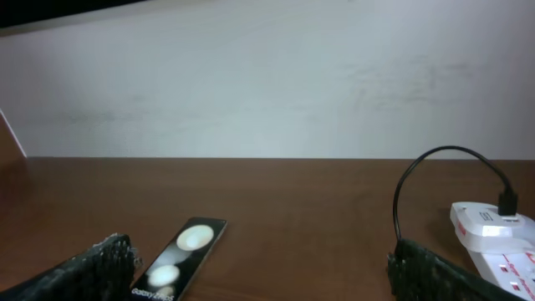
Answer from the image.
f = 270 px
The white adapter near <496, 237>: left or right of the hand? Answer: right
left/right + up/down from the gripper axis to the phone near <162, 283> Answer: left 13.1 centimetres, down 22.4 centimetres
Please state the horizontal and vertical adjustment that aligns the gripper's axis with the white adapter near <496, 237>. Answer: right 25.2 centimetres, down 13.8 centimetres
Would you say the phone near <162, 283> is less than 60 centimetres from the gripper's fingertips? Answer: yes
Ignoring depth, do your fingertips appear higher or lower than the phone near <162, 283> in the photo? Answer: higher
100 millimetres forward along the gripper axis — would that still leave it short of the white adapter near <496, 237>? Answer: yes
